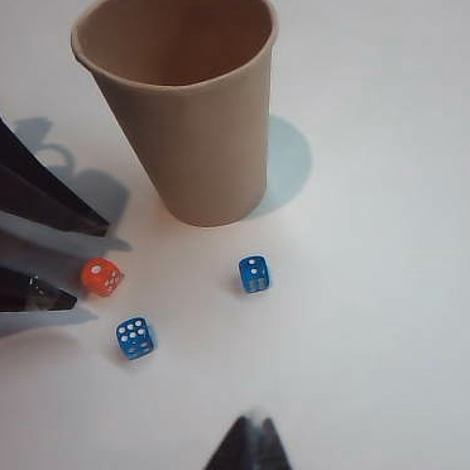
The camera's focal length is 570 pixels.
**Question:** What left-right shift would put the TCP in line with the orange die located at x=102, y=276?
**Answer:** Left by 8.2 centimetres

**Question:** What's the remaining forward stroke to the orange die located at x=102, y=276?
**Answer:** 12.9 centimetres

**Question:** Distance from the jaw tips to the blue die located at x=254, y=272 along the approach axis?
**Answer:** 12.8 centimetres

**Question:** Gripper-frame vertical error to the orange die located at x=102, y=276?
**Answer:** Down by 7.7 centimetres

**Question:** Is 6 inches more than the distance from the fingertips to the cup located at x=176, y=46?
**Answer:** No

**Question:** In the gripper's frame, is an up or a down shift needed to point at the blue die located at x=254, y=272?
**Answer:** Down

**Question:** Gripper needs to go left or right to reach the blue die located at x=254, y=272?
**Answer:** Left

